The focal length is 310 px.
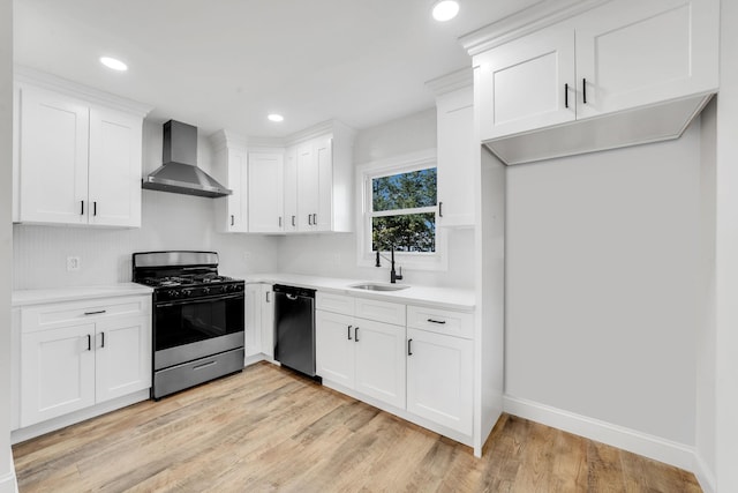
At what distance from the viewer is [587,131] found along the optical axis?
1.77m

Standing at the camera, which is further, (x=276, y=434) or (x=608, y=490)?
(x=276, y=434)

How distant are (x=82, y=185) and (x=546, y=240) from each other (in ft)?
12.0

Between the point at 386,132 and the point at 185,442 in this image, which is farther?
the point at 386,132

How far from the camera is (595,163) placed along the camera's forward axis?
2098mm

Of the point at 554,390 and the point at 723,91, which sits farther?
the point at 554,390

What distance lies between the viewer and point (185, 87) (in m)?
2.56

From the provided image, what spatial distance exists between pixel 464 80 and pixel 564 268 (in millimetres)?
1547

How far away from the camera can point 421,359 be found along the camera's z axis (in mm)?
2229

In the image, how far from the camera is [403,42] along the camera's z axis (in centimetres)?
199

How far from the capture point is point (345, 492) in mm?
1684

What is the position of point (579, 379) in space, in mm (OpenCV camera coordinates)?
(1461, 921, 2164)

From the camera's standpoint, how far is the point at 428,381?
2201 mm

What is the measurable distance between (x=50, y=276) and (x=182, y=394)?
1482mm

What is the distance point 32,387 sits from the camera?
6.90ft

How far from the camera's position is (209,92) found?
8.74 feet

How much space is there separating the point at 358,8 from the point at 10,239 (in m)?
1.99

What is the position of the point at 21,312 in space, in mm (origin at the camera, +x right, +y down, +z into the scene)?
(-2309, 437, 2070)

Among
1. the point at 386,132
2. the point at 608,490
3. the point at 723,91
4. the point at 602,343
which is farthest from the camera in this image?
the point at 386,132

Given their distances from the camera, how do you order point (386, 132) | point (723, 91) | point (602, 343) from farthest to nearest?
point (386, 132) → point (602, 343) → point (723, 91)

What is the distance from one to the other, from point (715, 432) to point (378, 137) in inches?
124

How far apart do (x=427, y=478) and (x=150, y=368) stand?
2382 millimetres

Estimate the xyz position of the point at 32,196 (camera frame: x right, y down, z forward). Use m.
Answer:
(-2.46, -0.36, 2.28)
